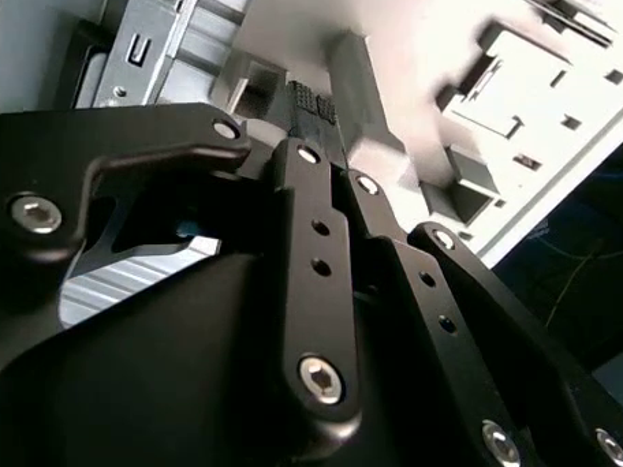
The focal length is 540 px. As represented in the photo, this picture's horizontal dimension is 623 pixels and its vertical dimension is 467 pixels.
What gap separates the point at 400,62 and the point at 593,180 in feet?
4.12

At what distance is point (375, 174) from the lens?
24.7cm

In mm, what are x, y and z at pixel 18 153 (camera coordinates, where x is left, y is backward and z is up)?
(45, -79, 12)

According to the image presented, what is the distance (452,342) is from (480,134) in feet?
1.09

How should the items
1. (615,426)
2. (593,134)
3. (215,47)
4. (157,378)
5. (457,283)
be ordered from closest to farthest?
(157,378), (615,426), (457,283), (215,47), (593,134)

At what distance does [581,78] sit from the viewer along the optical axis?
14.92 inches

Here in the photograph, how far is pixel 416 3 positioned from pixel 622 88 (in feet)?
0.54

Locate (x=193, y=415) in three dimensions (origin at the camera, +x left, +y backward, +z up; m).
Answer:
(0.014, -0.065, -0.022)

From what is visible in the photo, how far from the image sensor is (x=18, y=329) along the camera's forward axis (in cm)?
7.0

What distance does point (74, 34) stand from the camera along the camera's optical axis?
0.18 meters

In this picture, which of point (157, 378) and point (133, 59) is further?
point (133, 59)

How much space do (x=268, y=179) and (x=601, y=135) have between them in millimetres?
370

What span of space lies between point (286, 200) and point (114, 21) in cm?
12.5

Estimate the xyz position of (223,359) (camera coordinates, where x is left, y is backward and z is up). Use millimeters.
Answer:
(12, -74, -17)

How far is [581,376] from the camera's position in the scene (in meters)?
0.11

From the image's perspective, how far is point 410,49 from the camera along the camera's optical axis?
0.35 meters

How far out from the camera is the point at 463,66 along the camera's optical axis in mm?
363

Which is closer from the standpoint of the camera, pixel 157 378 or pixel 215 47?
pixel 157 378

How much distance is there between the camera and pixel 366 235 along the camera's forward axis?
11.8cm

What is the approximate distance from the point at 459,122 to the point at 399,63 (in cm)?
5.9

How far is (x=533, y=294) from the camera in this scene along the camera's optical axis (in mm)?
1715

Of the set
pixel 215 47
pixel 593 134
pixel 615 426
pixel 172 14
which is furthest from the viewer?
pixel 593 134

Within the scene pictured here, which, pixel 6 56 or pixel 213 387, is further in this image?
pixel 6 56
